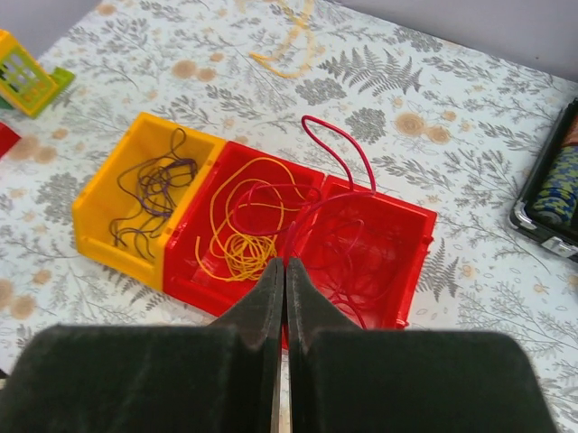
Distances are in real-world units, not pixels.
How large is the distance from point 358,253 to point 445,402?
398 millimetres

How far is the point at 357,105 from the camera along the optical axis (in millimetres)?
511

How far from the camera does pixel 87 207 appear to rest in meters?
0.391

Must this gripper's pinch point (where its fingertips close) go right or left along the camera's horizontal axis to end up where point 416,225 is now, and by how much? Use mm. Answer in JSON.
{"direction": "right", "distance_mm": 133}

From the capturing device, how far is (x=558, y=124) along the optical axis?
1.452 feet

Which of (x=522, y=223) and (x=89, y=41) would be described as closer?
(x=522, y=223)

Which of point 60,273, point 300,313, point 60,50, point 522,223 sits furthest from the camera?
point 60,50

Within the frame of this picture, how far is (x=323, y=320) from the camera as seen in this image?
0.081 metres

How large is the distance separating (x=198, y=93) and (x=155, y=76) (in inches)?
3.28

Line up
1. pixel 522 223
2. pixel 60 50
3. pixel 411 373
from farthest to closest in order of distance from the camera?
pixel 60 50 → pixel 522 223 → pixel 411 373

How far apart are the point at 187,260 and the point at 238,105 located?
25.3 cm

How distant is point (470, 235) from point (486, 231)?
2.1cm

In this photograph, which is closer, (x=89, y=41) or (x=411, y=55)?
(x=411, y=55)

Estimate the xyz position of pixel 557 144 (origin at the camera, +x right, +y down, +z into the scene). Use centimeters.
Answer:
(33.1, -9.3, 43.2)

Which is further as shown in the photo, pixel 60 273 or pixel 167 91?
pixel 167 91

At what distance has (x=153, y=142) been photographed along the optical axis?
449 millimetres

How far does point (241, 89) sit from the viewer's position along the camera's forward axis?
53.6 cm

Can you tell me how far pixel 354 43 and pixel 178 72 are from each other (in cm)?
28.4

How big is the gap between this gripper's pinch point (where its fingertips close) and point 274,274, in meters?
0.030

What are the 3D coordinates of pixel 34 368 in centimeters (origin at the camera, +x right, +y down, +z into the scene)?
(-2.3, 1.3, 3.1)

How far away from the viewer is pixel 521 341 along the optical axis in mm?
374

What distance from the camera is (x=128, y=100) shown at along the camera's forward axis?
0.542 meters

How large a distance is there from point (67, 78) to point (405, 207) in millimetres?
553

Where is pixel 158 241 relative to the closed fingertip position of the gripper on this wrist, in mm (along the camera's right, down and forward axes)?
(-131, 2, 210)

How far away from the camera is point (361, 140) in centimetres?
48.7

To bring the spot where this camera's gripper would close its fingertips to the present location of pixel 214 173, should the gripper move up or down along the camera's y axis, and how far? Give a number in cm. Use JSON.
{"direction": "up", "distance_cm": 7.0}

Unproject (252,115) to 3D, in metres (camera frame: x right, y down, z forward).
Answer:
(-0.054, -0.152, 0.515)
